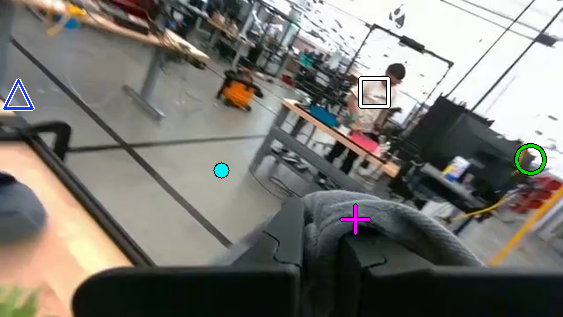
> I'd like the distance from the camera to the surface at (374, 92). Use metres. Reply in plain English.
Looking through the camera, the surface at (374, 92) is about 2.54 m away.
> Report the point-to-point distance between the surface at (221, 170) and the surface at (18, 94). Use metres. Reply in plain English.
The distance from the surface at (221, 170) to the surface at (18, 94) is 1.63 m.
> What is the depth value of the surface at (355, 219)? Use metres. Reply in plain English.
From where the picture was taken, the surface at (355, 219) is about 0.08 m away.
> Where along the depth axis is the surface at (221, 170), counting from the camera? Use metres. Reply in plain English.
Along the camera's viewing axis, the surface at (221, 170) is 2.68 m out.
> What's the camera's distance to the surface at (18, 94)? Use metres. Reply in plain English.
The surface at (18, 94) is at a depth of 2.10 m.
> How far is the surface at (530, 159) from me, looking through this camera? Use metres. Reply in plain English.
The surface at (530, 159) is at a depth of 2.10 m.
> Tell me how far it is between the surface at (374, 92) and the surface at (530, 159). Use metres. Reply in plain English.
From the surface at (374, 92) to the surface at (530, 159) it is 1.28 m.
